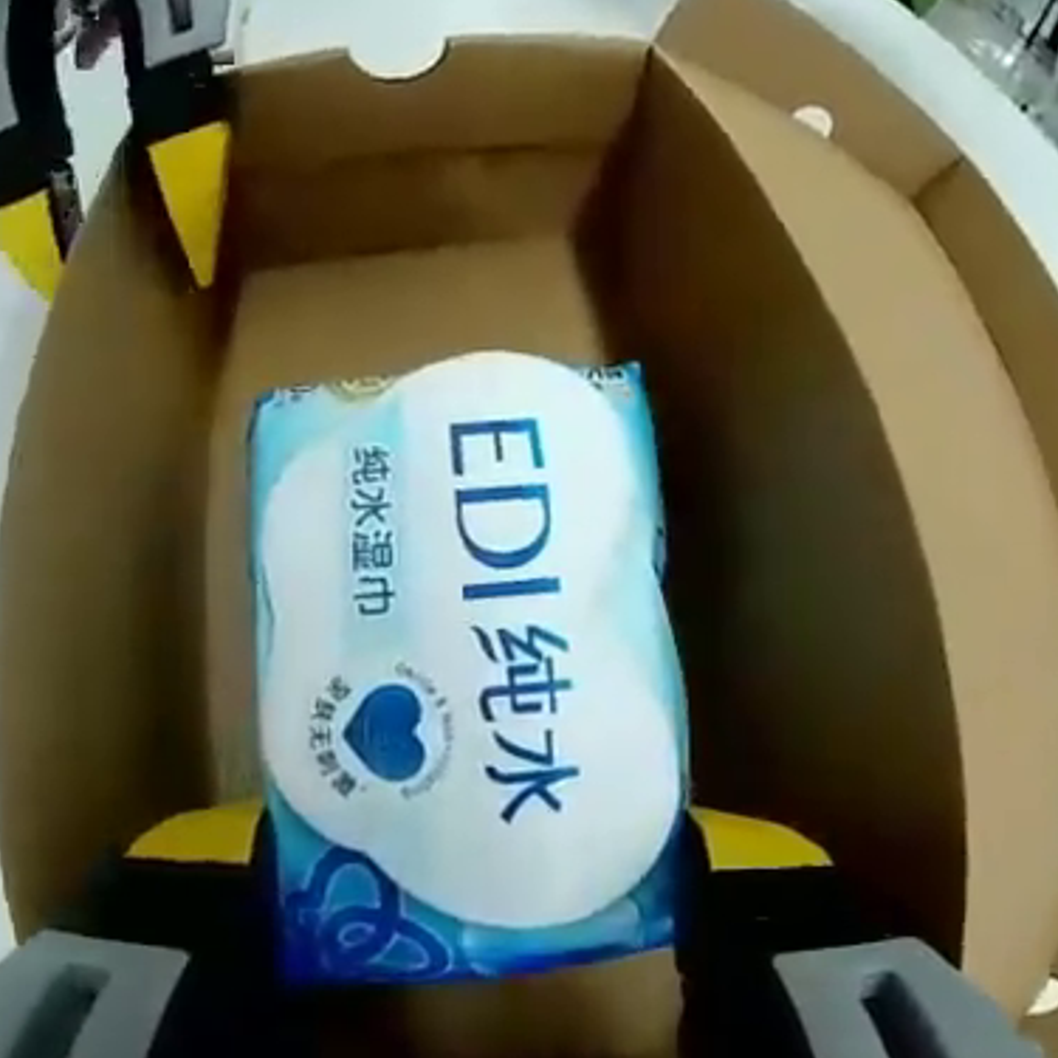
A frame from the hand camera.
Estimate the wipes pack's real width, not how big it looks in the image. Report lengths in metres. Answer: 0.075 m
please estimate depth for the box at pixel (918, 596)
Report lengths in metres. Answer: 0.078 m
